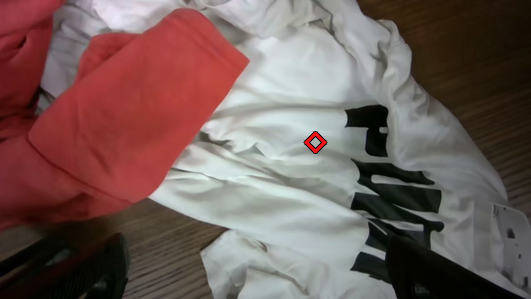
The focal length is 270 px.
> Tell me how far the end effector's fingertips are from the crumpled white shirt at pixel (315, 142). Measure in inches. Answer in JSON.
{"value_in": 5.5}
